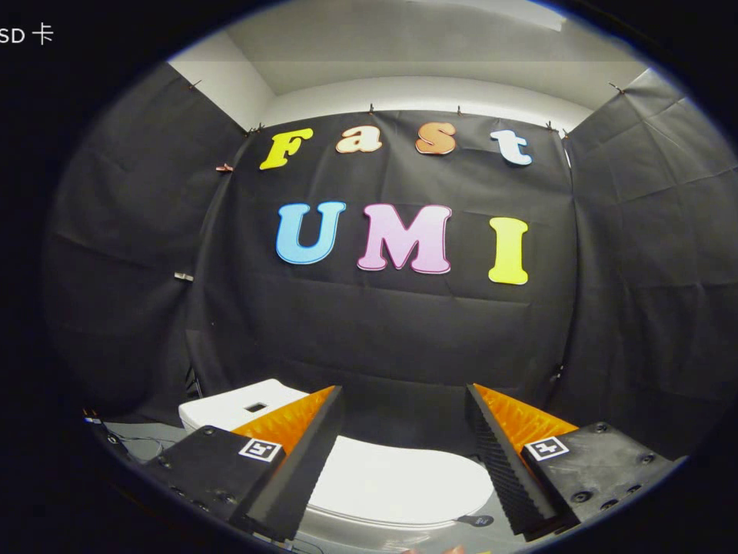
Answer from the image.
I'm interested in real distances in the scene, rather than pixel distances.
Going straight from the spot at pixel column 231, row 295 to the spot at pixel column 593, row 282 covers 172 centimetres.
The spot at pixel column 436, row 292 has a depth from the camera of 95 centimetres.
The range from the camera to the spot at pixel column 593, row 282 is 71 centimetres.
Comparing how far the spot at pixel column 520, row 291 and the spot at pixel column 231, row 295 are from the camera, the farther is the spot at pixel column 231, row 295.
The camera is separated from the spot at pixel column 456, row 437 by 85 centimetres.
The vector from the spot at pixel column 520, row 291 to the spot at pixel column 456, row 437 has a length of 82 centimetres.
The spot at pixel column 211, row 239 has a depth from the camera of 120 centimetres.
